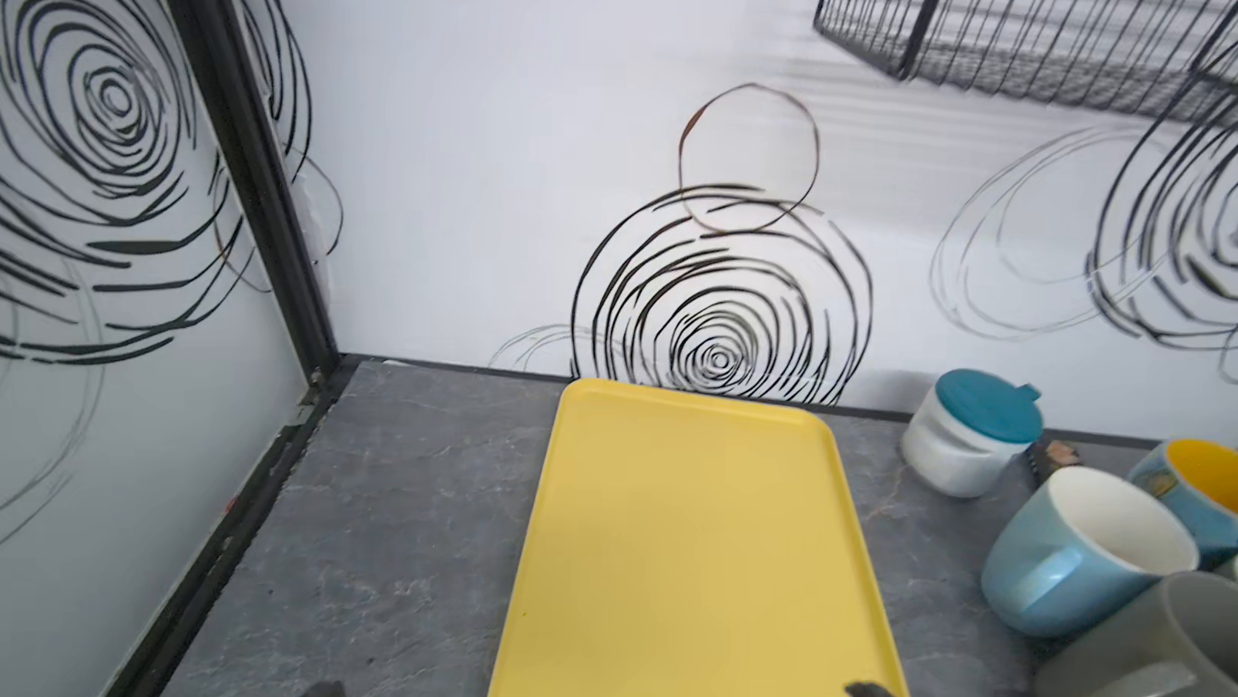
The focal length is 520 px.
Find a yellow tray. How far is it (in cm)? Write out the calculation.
Pixel: (697, 625)
Endpoints: (507, 617), (903, 677)
Apparent size = sqrt((903 - 507)^2 + (677 - 617)^2) = 401 px
Real size ≈ 27.3 cm
Distance from the camera = focal length * real size / apparent size = 520 * 27.3 / 401 = 35.4 cm
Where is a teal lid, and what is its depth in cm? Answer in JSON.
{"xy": [995, 407], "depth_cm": 44.6}
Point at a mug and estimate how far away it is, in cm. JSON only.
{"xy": [1092, 542], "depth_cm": 35.0}
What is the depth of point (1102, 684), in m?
0.305
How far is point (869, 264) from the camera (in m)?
0.498
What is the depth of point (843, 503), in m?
0.454
